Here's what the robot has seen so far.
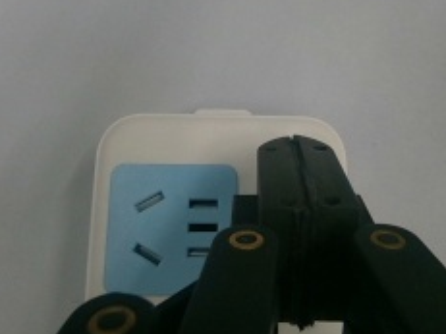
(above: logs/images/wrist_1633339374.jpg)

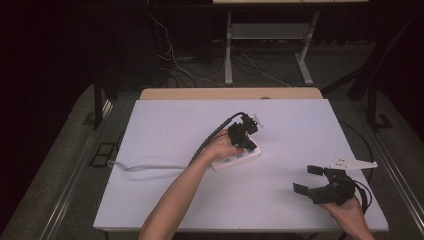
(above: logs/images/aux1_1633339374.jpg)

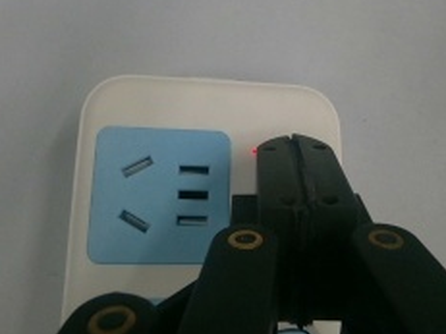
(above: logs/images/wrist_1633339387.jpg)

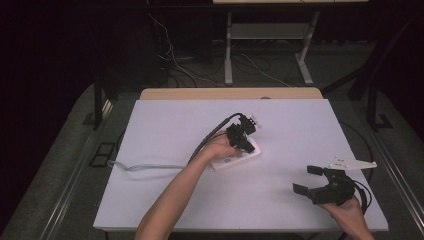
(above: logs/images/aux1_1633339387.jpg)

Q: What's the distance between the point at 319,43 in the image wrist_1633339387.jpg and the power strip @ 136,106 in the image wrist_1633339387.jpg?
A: 77 mm
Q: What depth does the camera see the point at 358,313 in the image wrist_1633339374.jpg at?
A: 68 mm
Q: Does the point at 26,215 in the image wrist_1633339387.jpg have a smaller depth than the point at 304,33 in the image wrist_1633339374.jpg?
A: yes
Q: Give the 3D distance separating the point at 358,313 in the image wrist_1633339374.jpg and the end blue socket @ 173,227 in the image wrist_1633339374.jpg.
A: 61 mm
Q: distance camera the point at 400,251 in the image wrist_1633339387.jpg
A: 66 mm
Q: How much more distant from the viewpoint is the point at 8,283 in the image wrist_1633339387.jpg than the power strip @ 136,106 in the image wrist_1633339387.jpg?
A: 20 mm
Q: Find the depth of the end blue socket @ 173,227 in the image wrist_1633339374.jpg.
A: 117 mm
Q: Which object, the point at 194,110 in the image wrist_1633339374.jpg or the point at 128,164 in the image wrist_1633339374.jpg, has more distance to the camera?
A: the point at 194,110 in the image wrist_1633339374.jpg
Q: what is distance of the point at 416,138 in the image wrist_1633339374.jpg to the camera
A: 152 mm
